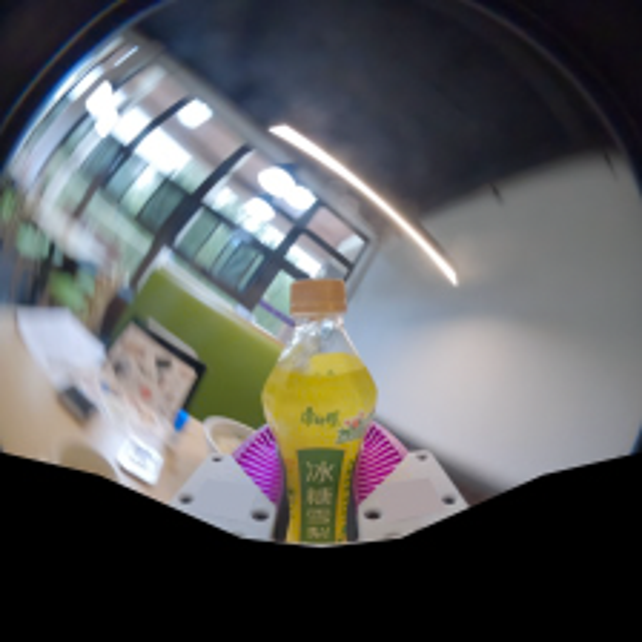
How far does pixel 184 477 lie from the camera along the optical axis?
1.080 ft

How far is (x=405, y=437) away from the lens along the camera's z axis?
1.201 m

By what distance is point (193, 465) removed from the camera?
0.389 m

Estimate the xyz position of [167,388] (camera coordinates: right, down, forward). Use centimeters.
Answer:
(-39.7, 17.6, 53.5)

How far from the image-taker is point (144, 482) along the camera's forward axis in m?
0.233

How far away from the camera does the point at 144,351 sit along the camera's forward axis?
1.774 feet

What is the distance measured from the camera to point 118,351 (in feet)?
1.588

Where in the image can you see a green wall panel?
(224, 322)

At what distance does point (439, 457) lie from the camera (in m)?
0.976

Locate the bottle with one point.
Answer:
[316, 402]

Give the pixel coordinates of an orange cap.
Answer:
(319, 296)

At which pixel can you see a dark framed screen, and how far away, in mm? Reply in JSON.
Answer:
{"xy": [150, 374], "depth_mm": 522}

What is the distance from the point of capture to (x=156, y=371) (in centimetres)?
53.8
